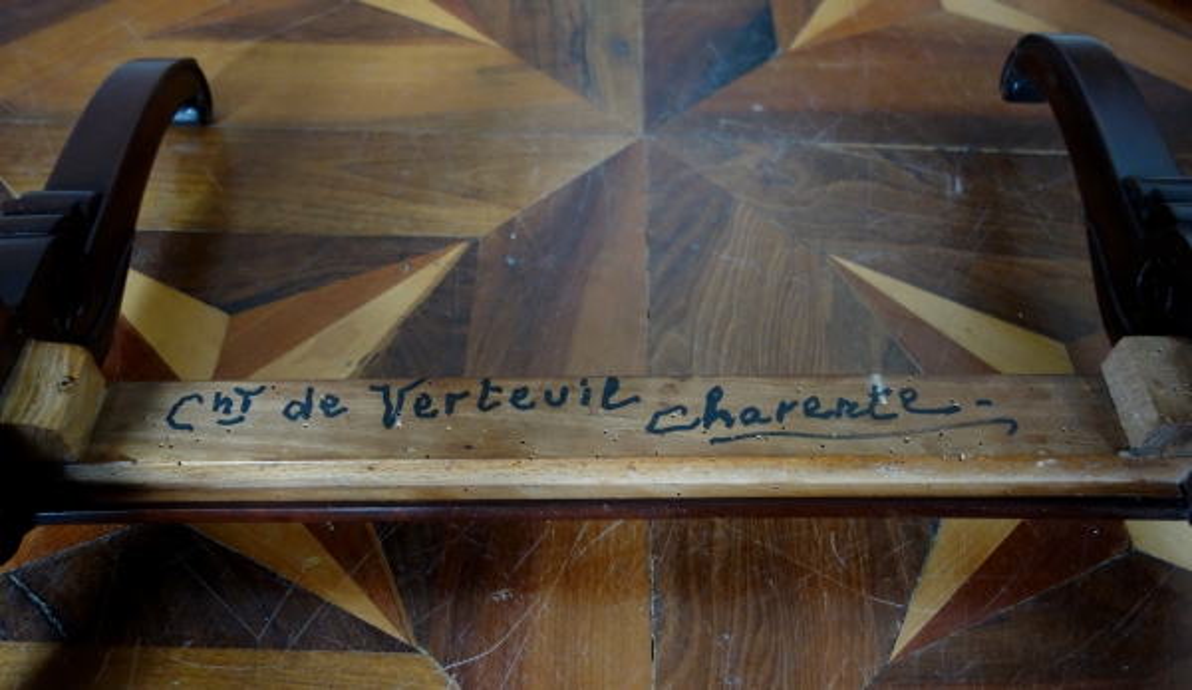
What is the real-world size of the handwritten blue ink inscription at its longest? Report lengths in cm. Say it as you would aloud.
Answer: Forty centimetres
